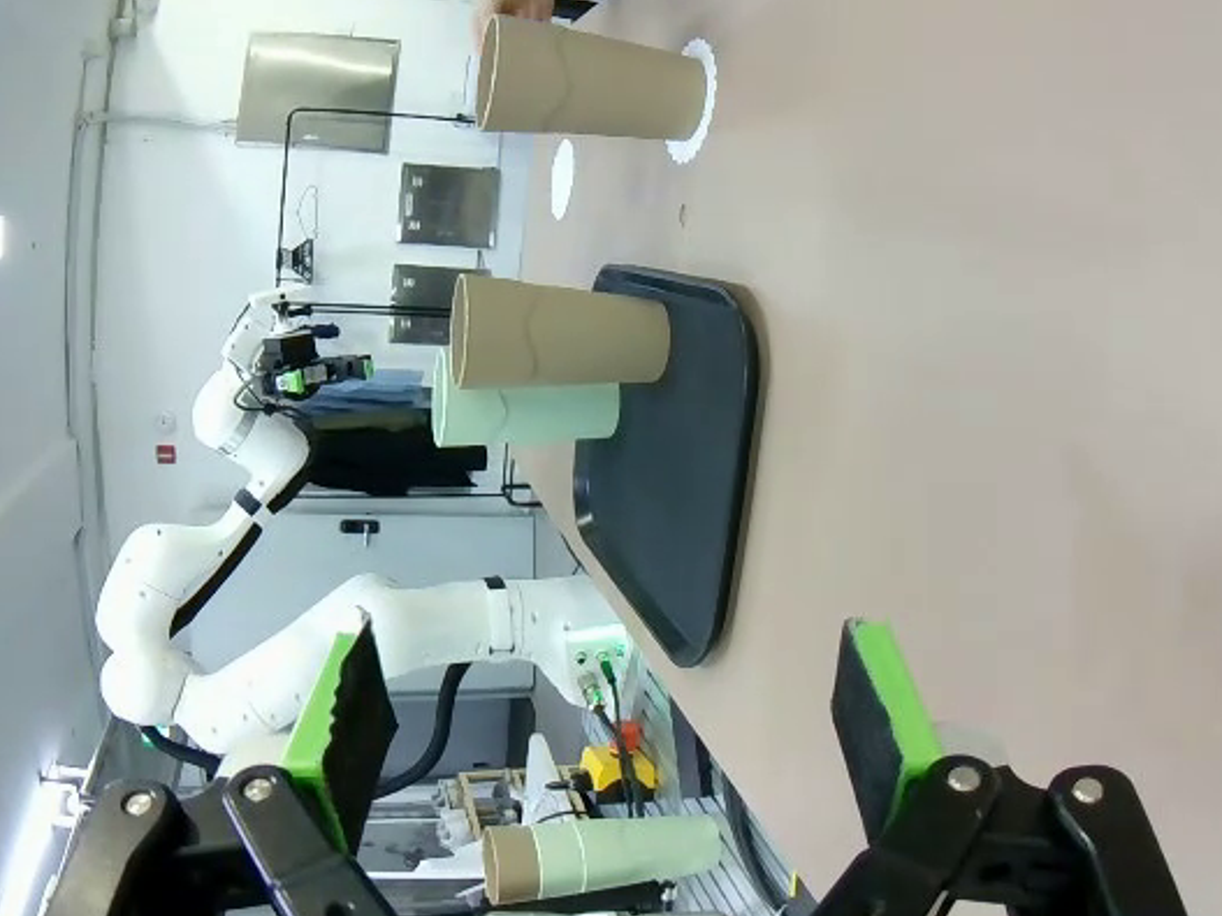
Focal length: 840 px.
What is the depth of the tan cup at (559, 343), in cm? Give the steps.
Actual size: about 6.9 cm
Edges: (559, 288), (559, 383)
Size in the image = 383 - 288 = 95 px
Distance from the camera = focal length * actual size / size in the image = 840 * 6.9 / 95 = 61.0 cm
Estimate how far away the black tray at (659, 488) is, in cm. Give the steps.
Actual size: about 26.1 cm
Edges: (644, 620), (683, 277)
Size in the image = sqrt((683 - 644)^2 + (620 - 277)^2) = 345 px
Distance from the camera = focal length * actual size / size in the image = 840 * 26.1 / 345 = 63.5 cm
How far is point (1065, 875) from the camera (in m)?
0.080
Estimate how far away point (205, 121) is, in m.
3.716
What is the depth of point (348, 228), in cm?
409.2
